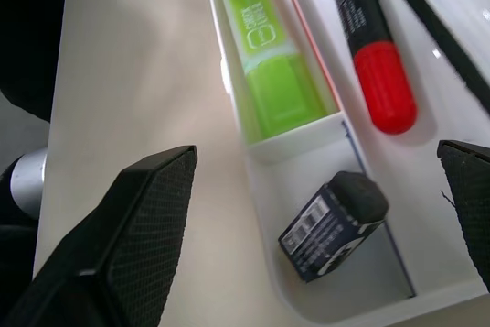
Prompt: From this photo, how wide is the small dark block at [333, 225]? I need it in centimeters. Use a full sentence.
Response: The real-world width of the small dark block at [333, 225] is close to 1.7 centimeters.

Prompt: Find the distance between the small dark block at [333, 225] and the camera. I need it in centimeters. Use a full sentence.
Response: The estimated depth of the small dark block at [333, 225] from the camera is 9.4 centimeters.

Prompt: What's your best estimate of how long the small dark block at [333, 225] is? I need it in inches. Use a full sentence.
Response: The estimate for the length of the small dark block at [333, 225] is 1.3 inches.

